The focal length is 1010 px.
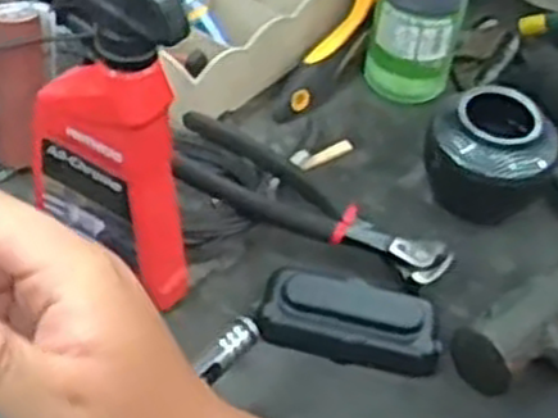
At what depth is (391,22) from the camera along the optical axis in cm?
73.6

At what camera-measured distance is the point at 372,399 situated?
1.952 feet

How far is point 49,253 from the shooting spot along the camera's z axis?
367mm

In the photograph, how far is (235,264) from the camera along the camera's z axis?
659mm

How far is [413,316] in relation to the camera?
610 millimetres

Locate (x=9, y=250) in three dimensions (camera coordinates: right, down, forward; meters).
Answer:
(-0.099, 0.015, 0.370)

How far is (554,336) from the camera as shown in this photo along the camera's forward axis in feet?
2.01

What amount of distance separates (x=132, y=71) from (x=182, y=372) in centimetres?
17.9

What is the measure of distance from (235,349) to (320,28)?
1.067ft

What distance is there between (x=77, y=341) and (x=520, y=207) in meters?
0.42

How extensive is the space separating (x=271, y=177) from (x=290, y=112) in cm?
8.8

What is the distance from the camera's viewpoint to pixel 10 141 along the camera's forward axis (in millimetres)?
657

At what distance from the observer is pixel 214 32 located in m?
0.75

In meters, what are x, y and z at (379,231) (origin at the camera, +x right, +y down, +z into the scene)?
(0.064, 0.014, 0.655)

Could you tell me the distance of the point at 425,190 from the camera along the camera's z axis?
28.22 inches

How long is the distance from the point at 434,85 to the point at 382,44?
0.06 meters

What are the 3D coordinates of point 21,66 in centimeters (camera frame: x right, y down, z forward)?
(-16.7, -9.3, 64.3)
